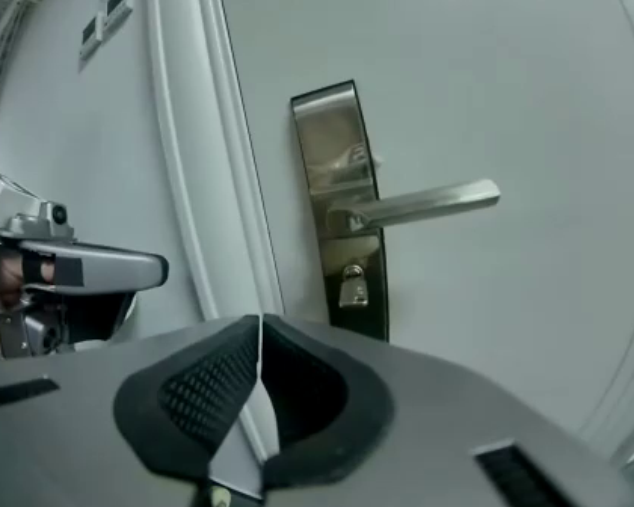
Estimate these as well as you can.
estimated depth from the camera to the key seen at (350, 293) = 22.1 centimetres
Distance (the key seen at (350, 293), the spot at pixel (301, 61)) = 24.6 centimetres
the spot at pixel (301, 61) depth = 19.2 centimetres
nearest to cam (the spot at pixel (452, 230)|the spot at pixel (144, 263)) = the spot at pixel (144, 263)
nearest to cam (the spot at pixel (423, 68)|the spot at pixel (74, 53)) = the spot at pixel (423, 68)
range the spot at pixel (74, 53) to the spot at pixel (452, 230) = 83.5 centimetres
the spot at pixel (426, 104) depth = 19.0 centimetres
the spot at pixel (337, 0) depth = 15.8 centimetres
